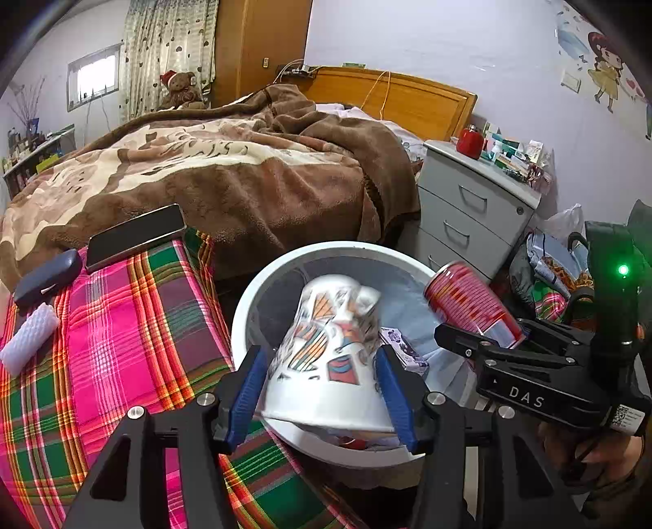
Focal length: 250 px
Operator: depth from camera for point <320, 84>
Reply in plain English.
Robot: The distance between the lens and point <320, 84> is 1254 mm.
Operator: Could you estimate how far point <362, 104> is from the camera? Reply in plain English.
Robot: The z-distance from the camera to point <362, 104> is 1101 mm.
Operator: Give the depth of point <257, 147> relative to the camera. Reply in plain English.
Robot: Point <257, 147> has a depth from the camera of 570 mm.
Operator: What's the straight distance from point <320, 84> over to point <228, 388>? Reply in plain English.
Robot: A straight line from point <320, 84> to point <228, 388> would be 1794 mm long.
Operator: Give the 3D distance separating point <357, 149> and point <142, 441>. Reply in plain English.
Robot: Point <357, 149> and point <142, 441> sit about 770 mm from each other.
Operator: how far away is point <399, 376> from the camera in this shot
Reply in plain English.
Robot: The distance from the camera to point <399, 376> is 89 mm.
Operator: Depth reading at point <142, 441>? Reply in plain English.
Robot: In camera coordinates, point <142, 441> has a depth of 49 mm.
